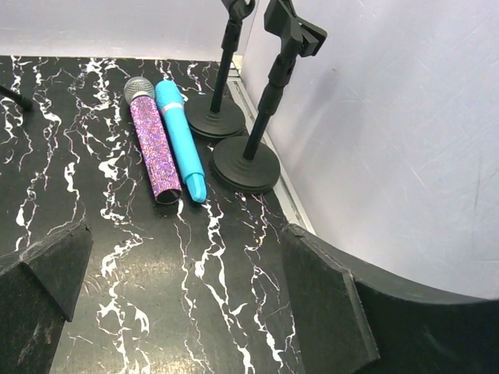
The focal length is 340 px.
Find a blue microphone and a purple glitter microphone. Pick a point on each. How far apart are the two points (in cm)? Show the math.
Blue microphone: at (169, 99), depth ≈ 54.2 cm
Purple glitter microphone: at (139, 89), depth ≈ 53.8 cm
Offset in the image plane ≈ 5.1 cm
Depth offset = 54.2 − 53.8 = 0.4 cm
Distance = √(offset in the image plane² + depth offset²) = √(5.1² + 0.4²) = 5.1 cm
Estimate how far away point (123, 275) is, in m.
0.386
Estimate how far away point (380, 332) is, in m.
0.068
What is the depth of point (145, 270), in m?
0.394
